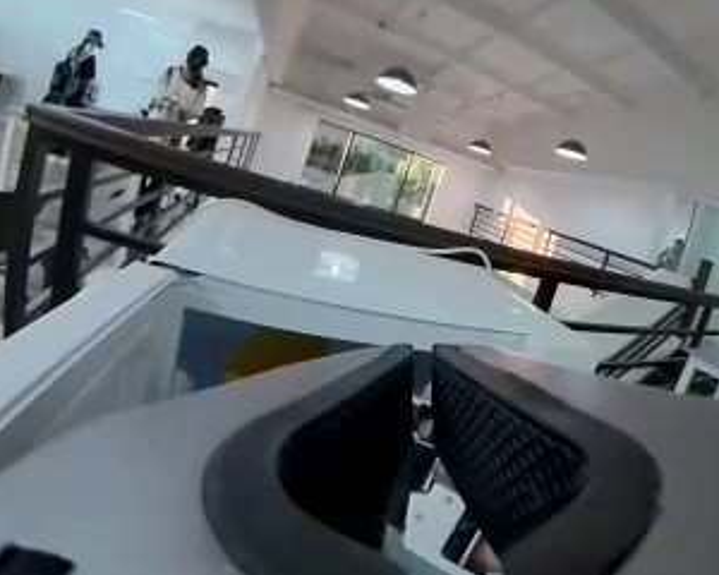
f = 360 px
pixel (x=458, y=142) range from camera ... 20.3 feet
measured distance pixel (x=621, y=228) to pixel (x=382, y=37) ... 18.0 feet
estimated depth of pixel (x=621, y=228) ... 16.5 feet
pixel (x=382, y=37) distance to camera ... 17.9 feet
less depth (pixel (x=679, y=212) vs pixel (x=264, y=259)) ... pixel (x=264, y=259)
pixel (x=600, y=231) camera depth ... 17.4 feet
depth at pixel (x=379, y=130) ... 19.6 feet
